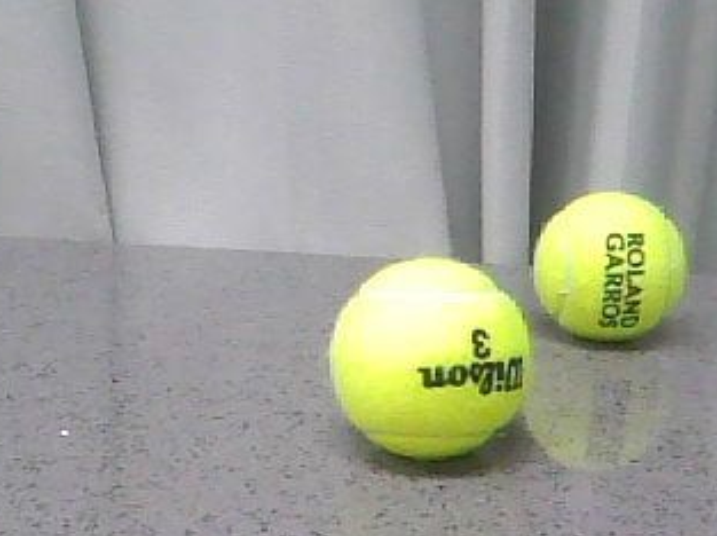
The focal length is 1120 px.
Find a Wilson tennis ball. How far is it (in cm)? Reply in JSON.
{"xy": [429, 344], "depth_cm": 35.2}
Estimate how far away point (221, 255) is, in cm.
64.5
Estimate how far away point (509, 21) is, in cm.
59.1
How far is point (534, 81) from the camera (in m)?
0.620
